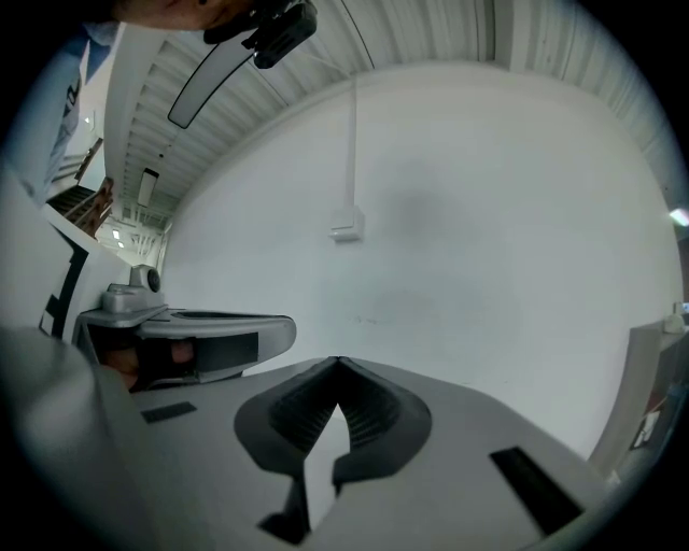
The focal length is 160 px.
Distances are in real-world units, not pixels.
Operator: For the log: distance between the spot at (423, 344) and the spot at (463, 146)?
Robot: roughly 58.9 centimeters
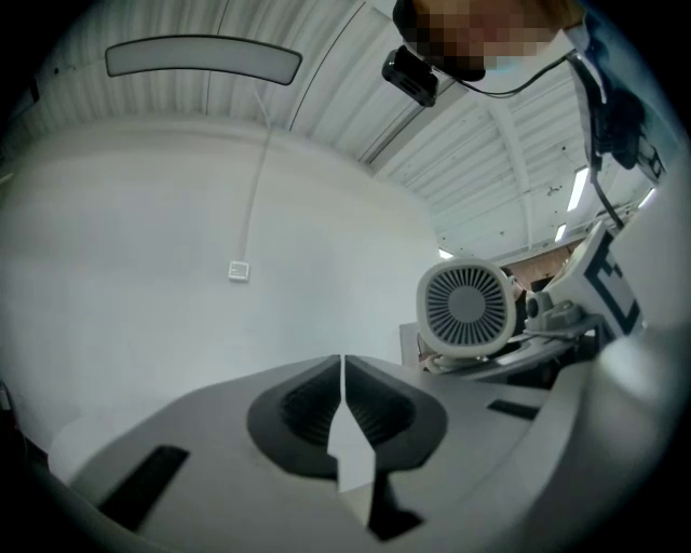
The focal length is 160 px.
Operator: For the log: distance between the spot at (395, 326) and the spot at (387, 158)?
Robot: roughly 145.6 centimeters
